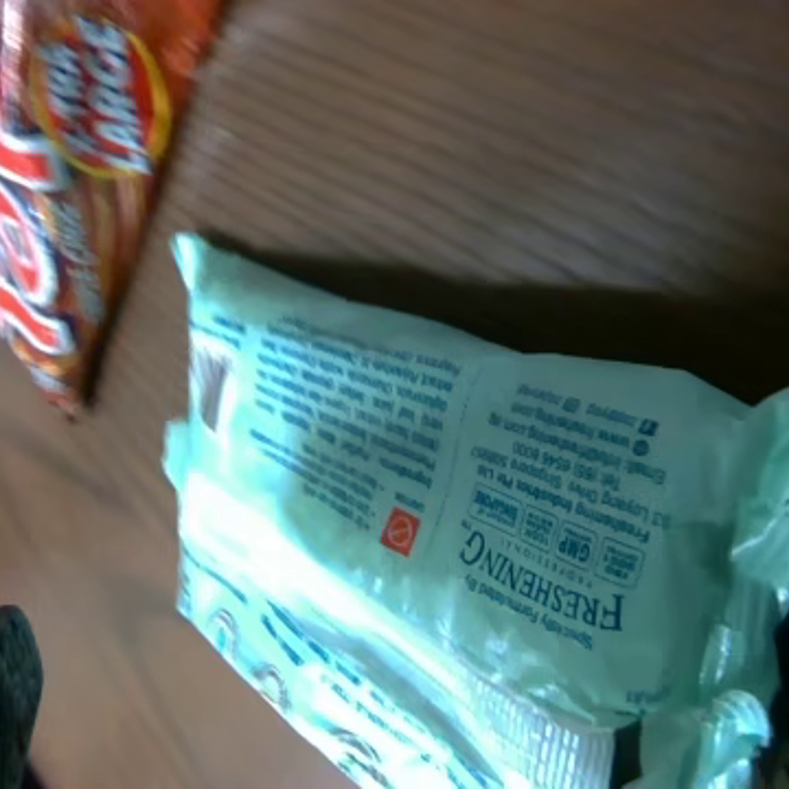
If the photo were rotated 90 degrees clockwise, which would be further left: the red snack packet at [97, 58] or the mint packet at [509, 538]?
The mint packet
Would it be a mistake to describe the red snack packet at [97, 58] as being to the right of the mint packet at [509, 538] in this photo?
Yes
Numbering the items starting from the image's left edge, which gets number 1, the mint packet at [509, 538] or the red snack packet at [97, 58]?
The red snack packet
